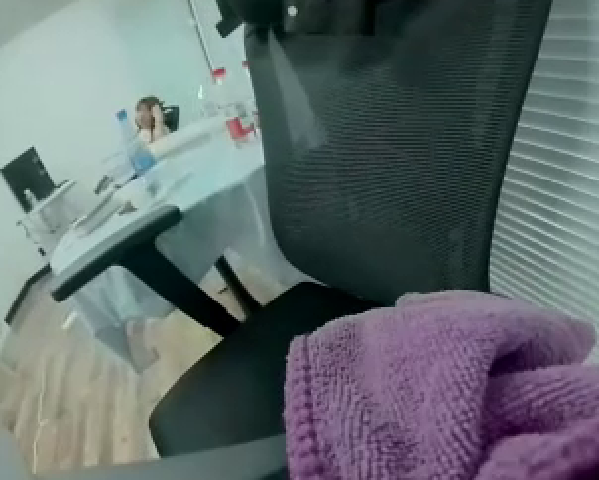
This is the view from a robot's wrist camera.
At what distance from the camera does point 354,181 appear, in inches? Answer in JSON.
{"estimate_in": 17.0}
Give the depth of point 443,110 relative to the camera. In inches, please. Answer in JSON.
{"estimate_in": 11.6}
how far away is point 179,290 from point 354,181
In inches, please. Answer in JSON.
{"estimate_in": 15.0}
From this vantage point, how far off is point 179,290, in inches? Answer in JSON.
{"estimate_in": 23.1}
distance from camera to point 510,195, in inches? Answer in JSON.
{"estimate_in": 14.6}
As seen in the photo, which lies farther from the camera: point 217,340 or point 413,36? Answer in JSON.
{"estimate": "point 217,340"}
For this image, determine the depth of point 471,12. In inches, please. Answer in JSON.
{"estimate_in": 9.3}
